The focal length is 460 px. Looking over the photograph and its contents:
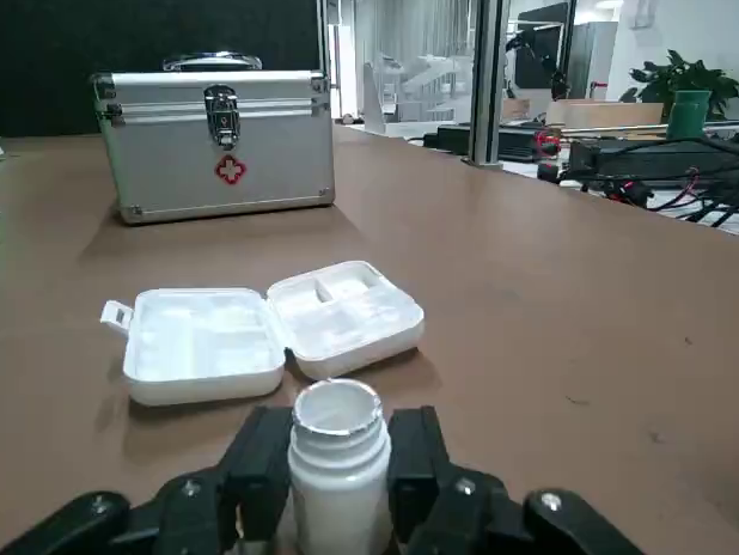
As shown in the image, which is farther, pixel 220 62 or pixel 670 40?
pixel 670 40

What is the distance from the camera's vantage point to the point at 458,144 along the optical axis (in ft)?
3.323

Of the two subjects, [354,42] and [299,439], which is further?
[354,42]

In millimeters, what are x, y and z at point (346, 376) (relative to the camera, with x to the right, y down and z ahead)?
(-12, 53, 246)

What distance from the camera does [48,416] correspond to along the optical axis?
0.721 ft

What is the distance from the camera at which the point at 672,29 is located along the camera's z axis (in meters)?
3.327

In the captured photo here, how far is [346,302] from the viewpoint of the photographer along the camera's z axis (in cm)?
28.6

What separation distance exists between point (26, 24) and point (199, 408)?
5.843ft

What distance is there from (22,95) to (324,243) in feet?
5.300

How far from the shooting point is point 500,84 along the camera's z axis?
777 millimetres

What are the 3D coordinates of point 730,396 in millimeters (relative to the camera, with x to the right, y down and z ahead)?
(176, 58, 221)

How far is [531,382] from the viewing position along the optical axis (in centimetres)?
23.7

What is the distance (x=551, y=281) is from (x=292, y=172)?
1.082 ft

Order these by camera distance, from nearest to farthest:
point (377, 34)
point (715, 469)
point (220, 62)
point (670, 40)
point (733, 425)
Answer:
point (715, 469) → point (733, 425) → point (220, 62) → point (670, 40) → point (377, 34)

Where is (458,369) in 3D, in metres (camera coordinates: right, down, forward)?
(0.048, 0.050, 0.250)

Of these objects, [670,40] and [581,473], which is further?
[670,40]

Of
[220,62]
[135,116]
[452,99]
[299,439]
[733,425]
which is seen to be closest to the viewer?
[299,439]

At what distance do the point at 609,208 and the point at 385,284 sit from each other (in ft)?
1.290

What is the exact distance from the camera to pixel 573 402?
8.68 inches

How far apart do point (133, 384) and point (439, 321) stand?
0.590 feet

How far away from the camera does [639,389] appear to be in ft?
0.752

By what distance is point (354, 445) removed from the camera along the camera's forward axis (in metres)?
0.118

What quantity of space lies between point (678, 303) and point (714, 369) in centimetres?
8.5
